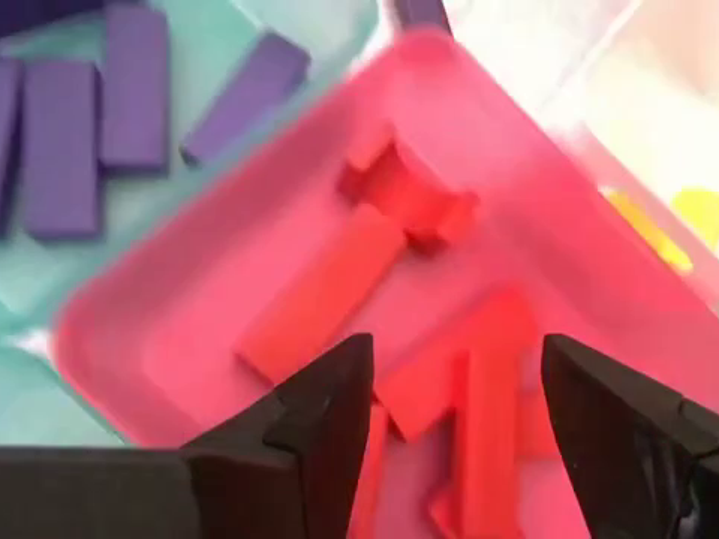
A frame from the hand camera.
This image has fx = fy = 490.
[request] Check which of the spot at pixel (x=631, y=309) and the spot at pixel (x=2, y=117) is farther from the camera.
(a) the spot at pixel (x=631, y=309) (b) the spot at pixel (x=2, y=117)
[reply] a
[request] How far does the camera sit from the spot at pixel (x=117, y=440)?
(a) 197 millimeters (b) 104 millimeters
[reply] a
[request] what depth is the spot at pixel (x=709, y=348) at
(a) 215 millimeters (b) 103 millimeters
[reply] a
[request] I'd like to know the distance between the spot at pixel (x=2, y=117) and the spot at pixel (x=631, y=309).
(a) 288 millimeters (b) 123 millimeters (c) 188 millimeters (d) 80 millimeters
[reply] a
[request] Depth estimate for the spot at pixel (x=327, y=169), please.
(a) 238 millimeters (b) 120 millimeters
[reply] a
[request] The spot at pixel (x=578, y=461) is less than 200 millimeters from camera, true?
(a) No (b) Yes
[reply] b
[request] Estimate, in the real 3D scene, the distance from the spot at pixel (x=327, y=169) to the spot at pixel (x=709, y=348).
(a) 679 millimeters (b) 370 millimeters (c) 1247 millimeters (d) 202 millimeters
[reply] d
